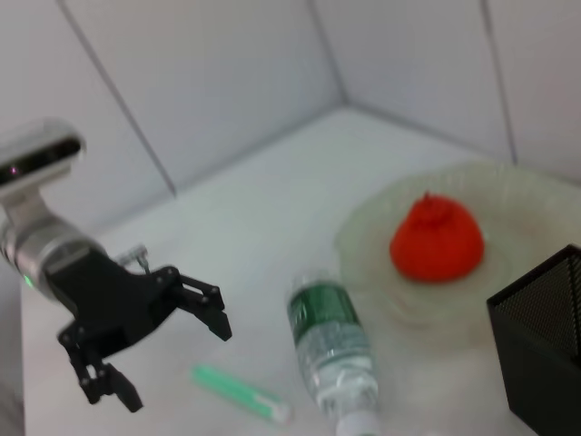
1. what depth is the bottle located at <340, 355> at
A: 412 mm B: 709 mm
A: 412 mm
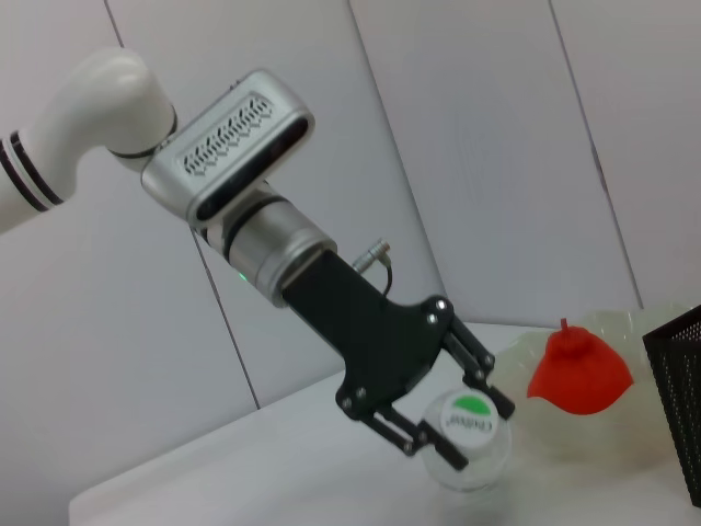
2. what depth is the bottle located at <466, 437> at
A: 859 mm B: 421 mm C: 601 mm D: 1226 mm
B: 421 mm
